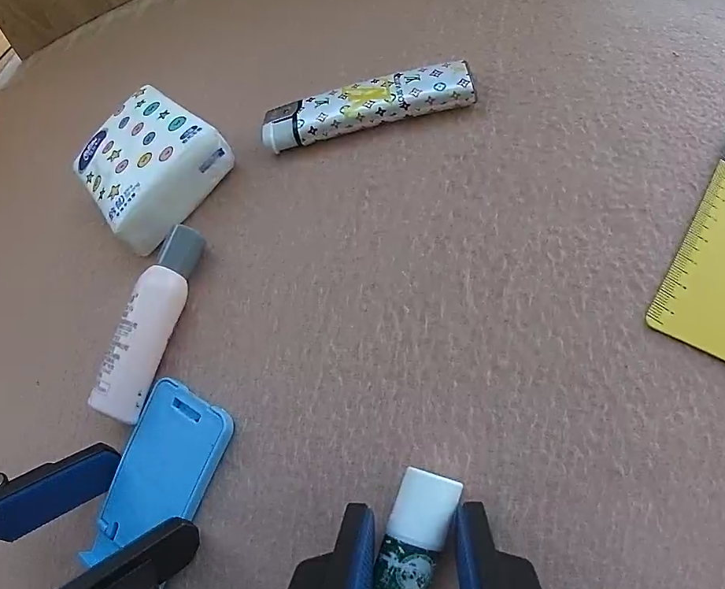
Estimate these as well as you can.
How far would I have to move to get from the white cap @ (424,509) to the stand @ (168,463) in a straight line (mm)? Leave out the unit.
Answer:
87
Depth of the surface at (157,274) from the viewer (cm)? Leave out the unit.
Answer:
15.9
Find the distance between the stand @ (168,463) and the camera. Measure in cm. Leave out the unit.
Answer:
14.4
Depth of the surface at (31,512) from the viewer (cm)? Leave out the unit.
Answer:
12.0
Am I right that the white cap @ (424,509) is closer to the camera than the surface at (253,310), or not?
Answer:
yes
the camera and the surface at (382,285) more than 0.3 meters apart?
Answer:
no
